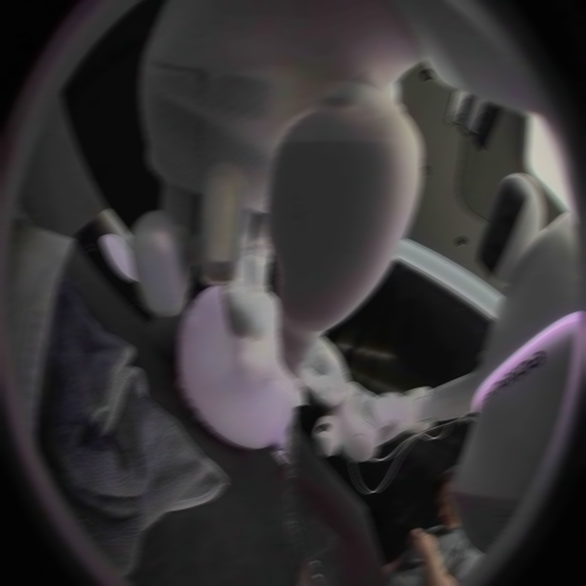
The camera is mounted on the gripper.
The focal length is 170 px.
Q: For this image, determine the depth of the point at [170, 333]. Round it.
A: The point at [170, 333] sits about 23cm away.
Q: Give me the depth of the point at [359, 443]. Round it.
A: The camera is 24cm from the point at [359, 443].
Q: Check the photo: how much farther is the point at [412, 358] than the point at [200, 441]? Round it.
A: About 80cm further away.
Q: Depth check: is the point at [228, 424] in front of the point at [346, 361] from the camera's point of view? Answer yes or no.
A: yes
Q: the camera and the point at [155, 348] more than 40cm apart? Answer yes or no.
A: no
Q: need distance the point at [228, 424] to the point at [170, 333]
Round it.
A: Estimated: 16cm.
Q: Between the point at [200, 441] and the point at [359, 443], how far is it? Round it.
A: About 26cm.
